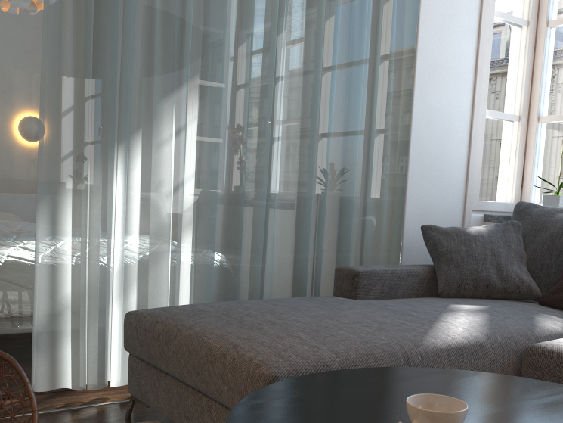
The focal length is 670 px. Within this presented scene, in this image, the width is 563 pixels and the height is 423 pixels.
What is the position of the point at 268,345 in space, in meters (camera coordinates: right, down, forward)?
(-0.04, 0.37, 1.83)

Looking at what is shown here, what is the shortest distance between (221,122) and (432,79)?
4.14 ft

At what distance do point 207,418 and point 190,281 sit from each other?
0.94 m

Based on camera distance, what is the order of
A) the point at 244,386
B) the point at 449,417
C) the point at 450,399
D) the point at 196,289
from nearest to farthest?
the point at 449,417, the point at 450,399, the point at 244,386, the point at 196,289

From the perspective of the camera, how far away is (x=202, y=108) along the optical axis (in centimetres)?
275

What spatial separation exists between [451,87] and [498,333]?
1745 mm

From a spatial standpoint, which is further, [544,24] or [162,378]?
[544,24]

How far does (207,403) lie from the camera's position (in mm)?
1892

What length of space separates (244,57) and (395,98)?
0.87 meters

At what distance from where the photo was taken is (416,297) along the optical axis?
298cm

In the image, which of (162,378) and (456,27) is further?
(456,27)

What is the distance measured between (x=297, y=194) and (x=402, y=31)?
100cm

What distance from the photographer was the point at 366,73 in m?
3.23

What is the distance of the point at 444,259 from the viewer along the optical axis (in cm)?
298

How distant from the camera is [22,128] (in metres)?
2.37

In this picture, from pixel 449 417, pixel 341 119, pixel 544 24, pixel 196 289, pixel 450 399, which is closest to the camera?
pixel 449 417

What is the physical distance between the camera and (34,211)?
7.87ft

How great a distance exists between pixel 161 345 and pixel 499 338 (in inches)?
43.4

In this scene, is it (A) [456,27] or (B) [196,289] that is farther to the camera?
(A) [456,27]

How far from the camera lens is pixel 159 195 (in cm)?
266

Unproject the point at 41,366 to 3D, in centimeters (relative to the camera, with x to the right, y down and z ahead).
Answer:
(-88, 57, 242)

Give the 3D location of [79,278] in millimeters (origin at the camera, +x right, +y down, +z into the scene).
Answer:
(-748, 248, 2493)

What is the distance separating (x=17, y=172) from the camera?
236cm
